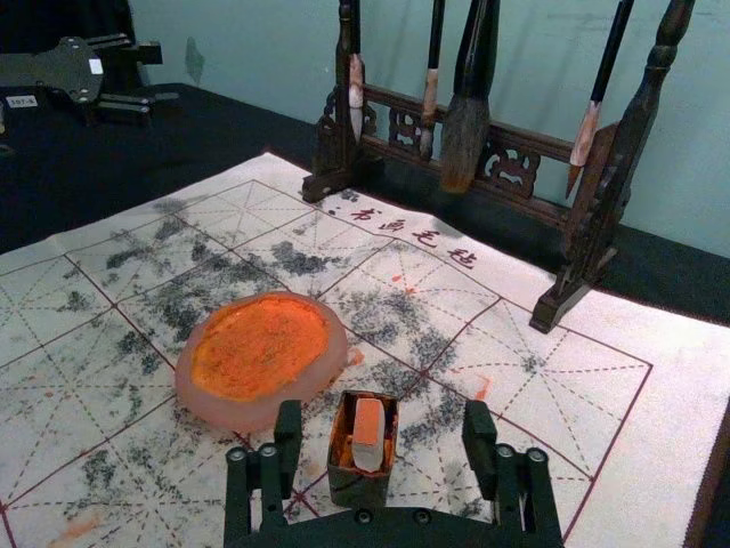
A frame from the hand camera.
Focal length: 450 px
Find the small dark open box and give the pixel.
359,490
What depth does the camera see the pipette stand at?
I can't spot any pipette stand.
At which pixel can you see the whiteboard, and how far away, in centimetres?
I can't see the whiteboard here.
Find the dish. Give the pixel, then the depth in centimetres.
259,351, 27.0 cm
